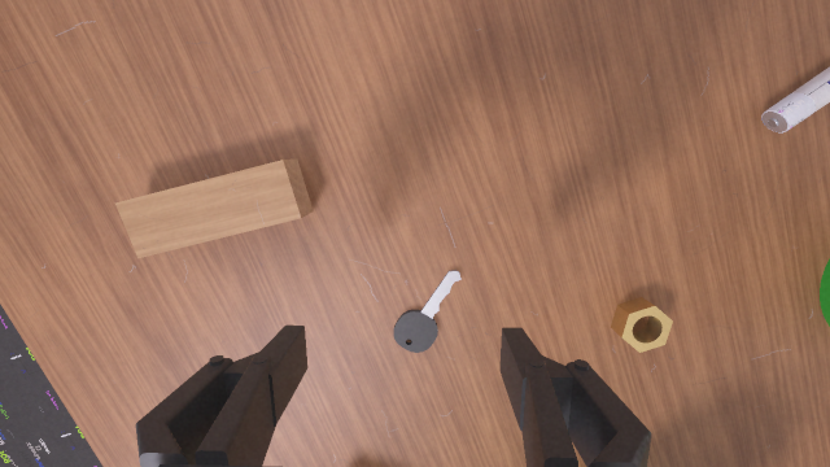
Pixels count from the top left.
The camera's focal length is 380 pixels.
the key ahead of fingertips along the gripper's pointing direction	6.4 centimetres
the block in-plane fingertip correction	left by 9.9 centimetres, then up by 5.3 centimetres
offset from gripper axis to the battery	right by 19.6 centimetres, then up by 10.5 centimetres
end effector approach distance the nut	6.3 centimetres
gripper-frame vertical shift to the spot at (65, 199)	up by 5.5 centimetres
